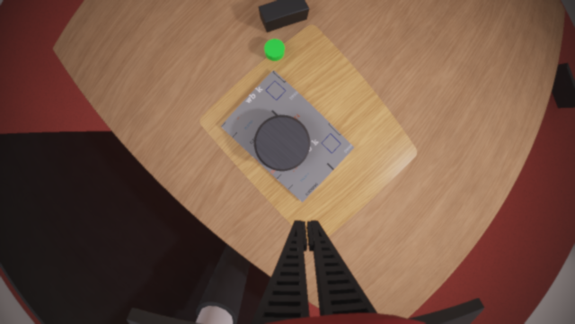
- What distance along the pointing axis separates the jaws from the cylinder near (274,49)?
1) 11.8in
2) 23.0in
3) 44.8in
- 1
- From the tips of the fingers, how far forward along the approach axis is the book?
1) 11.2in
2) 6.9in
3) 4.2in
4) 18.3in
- 1
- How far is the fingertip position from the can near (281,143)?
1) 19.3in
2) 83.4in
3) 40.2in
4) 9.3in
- 4
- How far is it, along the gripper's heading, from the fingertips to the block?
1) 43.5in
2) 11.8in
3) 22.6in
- 2
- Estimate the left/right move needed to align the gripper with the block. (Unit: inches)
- 0.6in left
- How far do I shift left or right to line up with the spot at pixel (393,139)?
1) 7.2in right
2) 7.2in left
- 1
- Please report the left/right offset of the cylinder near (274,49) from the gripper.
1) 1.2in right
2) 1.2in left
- 2
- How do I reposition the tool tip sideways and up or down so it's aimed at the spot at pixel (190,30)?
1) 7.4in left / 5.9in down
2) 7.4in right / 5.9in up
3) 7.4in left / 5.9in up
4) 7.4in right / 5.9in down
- 3
